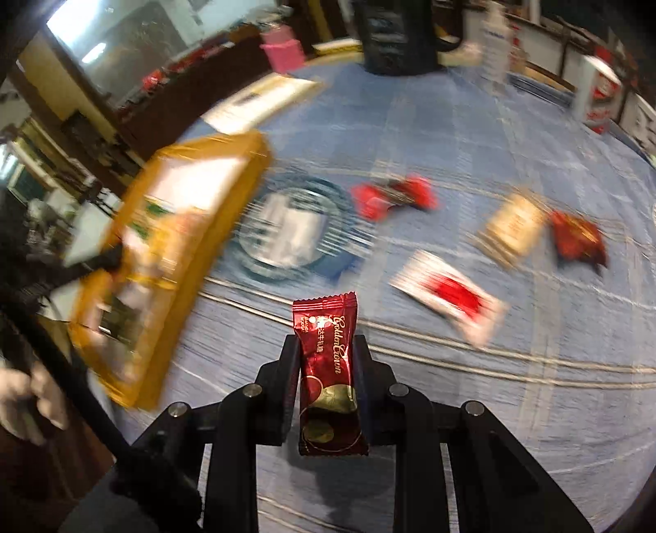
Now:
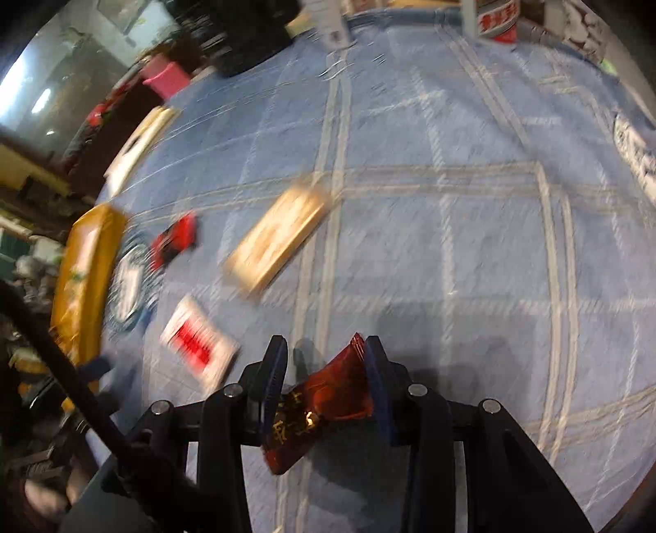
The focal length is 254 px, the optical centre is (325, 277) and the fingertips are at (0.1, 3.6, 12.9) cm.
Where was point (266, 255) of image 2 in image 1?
[519, 234]
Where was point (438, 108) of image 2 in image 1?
[582, 175]
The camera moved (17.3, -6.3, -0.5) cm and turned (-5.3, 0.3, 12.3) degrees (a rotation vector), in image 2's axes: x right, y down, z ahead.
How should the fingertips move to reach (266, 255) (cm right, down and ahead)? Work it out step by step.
Match in image 1: (519, 234)
Lens distortion: too large to triangulate
Depth by eye ≈ 15.1 cm
Right of the camera = (x - centre x) * depth / focal length = (266 - 325) * 15.1 / 254 = -3.5 cm
Down from the camera = (y - centre y) * depth / focal length = (255 - 277) * 15.1 / 254 = -1.3 cm
Offset = (right, down, depth) - fingertips = (-3.5, -1.3, 15.1) - (0.1, 3.6, 12.9) = (-3.6, -4.9, 2.2) cm
If I closed now, would that point be between the fingertips? no
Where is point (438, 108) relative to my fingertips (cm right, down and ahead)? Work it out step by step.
Match in image 1: (582, 175)
Lens distortion: too large to triangulate
Depth by eye ≈ 14.6 cm
Right of the camera ≈ 8.6 cm
Down from the camera ≈ -12.8 cm
Offset = (right, down, depth) - fingertips = (8.6, -12.8, 14.6) - (0.1, 3.6, 12.9) = (8.5, -16.4, 1.7) cm
If I closed now, would that point be between the fingertips? no
